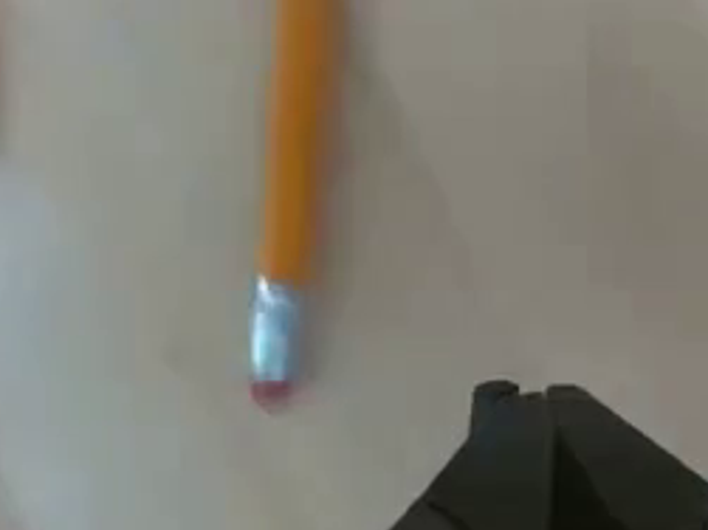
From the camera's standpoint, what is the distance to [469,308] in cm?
13.4

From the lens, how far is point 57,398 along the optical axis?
15.9 centimetres

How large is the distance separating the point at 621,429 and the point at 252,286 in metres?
0.070

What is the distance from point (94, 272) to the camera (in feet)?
0.493

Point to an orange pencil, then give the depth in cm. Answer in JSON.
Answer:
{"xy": [300, 32], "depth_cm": 12.9}

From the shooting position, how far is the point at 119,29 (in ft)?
0.451

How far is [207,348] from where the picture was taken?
0.487ft

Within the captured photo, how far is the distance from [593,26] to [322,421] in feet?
0.238

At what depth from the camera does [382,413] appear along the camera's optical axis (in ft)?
0.469

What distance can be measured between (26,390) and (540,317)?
0.088 m

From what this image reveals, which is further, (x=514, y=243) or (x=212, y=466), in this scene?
(x=212, y=466)

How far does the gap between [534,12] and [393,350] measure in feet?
0.176

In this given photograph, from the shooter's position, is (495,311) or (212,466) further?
(212,466)

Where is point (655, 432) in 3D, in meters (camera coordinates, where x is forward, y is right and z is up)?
(0.131, 0.045, -0.025)

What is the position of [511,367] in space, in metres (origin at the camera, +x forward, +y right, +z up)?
(0.135, 0.024, -0.015)

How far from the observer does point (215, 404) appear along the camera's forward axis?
5.95 inches

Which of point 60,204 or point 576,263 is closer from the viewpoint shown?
point 576,263

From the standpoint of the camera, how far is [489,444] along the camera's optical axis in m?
0.086
